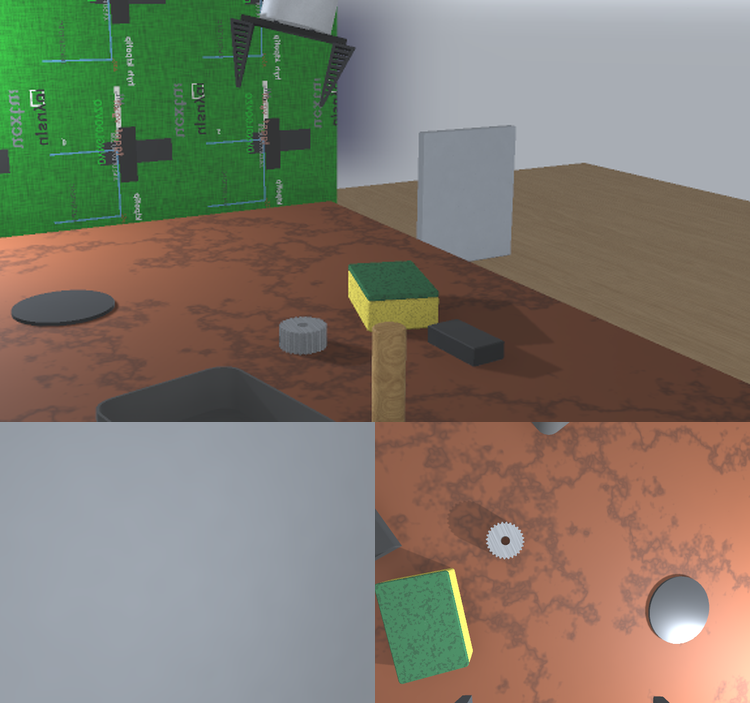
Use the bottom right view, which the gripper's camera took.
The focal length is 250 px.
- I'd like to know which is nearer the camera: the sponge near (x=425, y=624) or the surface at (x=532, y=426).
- The sponge near (x=425, y=624).
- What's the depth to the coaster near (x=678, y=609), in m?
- Approx. 0.371m.
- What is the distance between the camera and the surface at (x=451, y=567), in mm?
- Approx. 302mm.
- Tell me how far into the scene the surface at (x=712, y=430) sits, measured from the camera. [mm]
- Approx. 369mm.
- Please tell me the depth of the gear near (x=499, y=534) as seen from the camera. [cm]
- Approx. 29.2cm.
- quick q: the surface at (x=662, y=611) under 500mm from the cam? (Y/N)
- Y.
